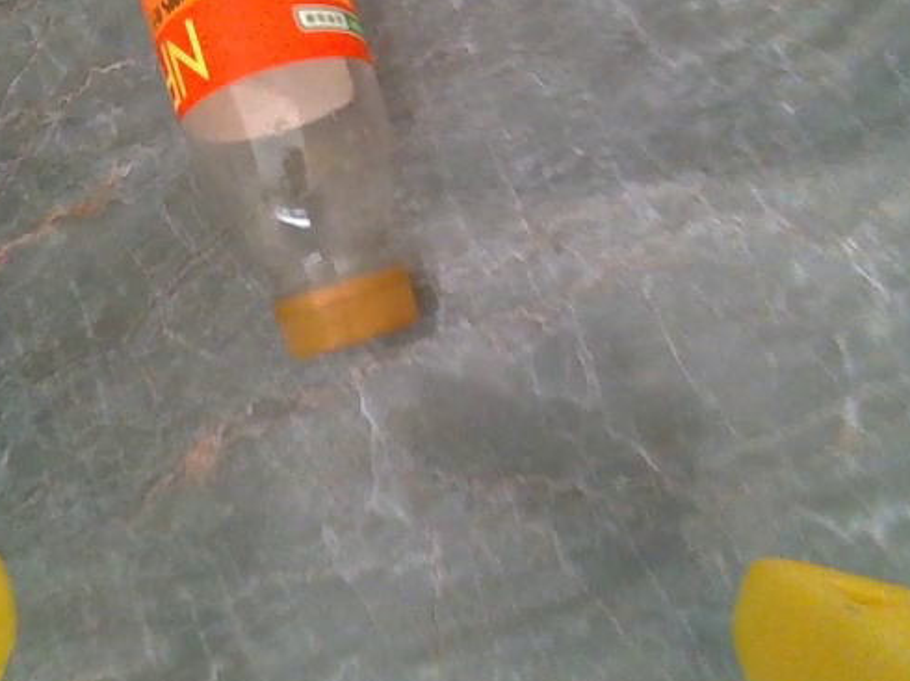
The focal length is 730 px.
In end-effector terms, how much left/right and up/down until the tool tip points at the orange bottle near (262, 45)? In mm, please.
28 to the left and 54 up
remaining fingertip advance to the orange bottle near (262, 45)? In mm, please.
127
